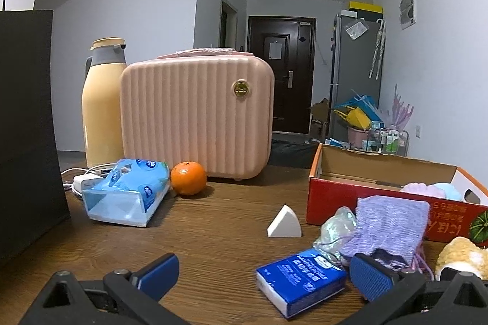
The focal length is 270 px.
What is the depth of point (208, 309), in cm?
23.0
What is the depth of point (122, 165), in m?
0.398
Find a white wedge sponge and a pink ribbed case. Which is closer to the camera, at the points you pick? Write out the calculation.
White wedge sponge: pixel (285, 226), depth ~ 34.9 cm
Pink ribbed case: pixel (195, 115), depth ~ 46.7 cm
Depths: 34.9 < 46.7
Answer: white wedge sponge
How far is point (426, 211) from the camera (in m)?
0.275
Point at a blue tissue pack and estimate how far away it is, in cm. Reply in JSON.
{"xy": [301, 284], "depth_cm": 23.4}
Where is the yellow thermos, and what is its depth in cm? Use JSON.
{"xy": [100, 108], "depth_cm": 49.6}
